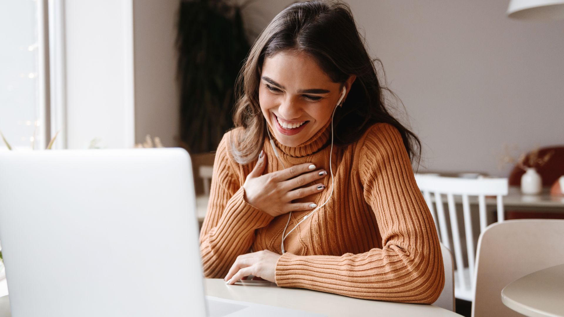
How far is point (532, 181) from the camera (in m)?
2.508
